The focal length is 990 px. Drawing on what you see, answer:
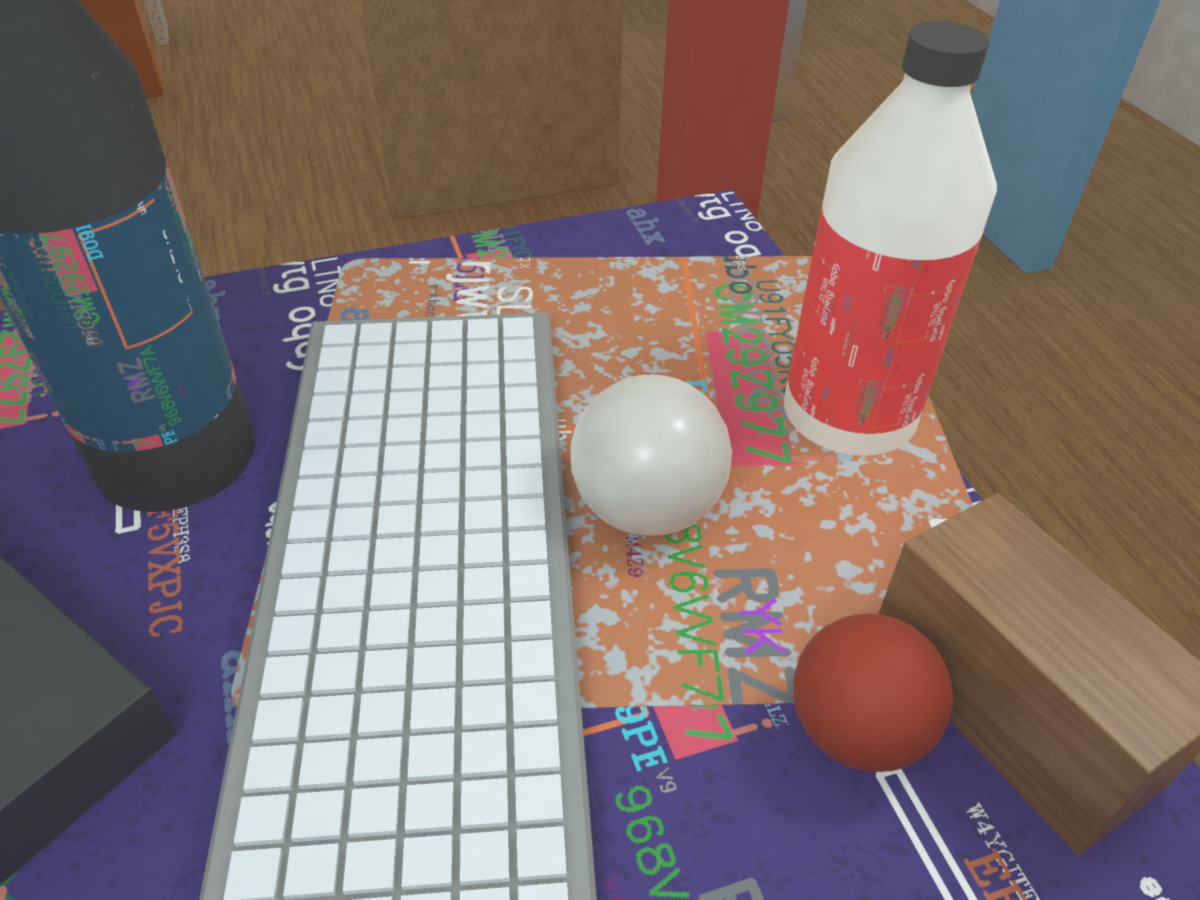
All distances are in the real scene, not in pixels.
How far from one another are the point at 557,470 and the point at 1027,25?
199.9 cm

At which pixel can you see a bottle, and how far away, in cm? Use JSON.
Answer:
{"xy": [893, 251], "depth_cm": 40.9}

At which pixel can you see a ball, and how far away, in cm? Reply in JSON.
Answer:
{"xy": [650, 455], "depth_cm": 40.3}

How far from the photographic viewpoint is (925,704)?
13.33 inches

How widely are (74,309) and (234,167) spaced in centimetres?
229.5

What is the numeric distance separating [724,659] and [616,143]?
2104 mm

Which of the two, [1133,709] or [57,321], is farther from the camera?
[57,321]

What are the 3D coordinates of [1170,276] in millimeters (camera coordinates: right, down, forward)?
(1265, -385, 2191)

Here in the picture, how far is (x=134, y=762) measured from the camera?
14.39 inches

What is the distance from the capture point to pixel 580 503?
1.529 feet

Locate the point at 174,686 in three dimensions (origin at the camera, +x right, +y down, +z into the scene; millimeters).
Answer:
(-170, 94, 394)

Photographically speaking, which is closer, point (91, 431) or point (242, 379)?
point (91, 431)

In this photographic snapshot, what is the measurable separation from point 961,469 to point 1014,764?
4.862 feet

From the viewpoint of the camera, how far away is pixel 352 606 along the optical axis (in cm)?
40.2

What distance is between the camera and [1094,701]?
324 millimetres

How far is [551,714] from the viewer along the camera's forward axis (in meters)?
0.369

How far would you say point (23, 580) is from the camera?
15.24 inches

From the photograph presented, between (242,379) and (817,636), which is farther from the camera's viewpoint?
(242,379)

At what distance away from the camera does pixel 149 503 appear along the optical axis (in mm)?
454
